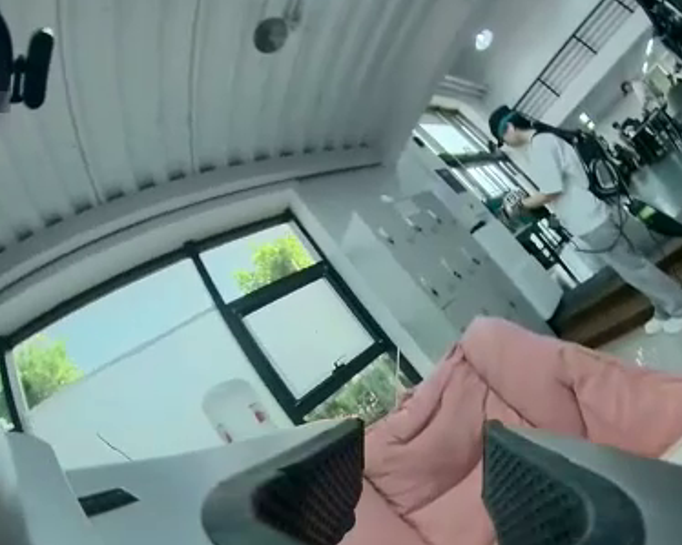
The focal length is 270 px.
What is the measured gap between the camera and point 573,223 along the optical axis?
43.42 inches

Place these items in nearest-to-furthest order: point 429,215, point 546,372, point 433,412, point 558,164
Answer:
point 546,372 → point 433,412 → point 558,164 → point 429,215

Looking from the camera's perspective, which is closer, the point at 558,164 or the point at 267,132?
the point at 558,164

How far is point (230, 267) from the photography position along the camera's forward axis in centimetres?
241.5

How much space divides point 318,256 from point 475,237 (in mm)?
1447

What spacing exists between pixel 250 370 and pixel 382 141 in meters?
2.755

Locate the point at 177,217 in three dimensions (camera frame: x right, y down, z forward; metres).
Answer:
(-1.290, -0.425, 2.149)

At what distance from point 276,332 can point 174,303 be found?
0.843 meters

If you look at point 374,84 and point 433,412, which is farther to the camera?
point 374,84

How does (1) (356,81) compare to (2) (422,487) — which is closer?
(2) (422,487)

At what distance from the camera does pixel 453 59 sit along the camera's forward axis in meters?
2.185

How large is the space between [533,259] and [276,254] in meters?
2.471

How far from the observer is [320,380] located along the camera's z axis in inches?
80.95

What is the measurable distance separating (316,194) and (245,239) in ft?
2.531

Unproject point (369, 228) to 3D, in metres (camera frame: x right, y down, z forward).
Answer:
(0.191, -0.309, 1.946)

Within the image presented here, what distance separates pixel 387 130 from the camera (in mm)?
2997

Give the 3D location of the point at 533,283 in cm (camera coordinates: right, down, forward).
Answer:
(172.3, 8.5, 209.8)

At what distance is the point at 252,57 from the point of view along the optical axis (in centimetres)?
170.5

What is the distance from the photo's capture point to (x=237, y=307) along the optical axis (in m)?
2.186

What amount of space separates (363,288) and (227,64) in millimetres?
1923

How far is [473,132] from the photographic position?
5.105m

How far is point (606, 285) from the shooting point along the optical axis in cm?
156.2

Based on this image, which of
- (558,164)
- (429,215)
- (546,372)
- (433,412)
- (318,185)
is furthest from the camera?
(318,185)
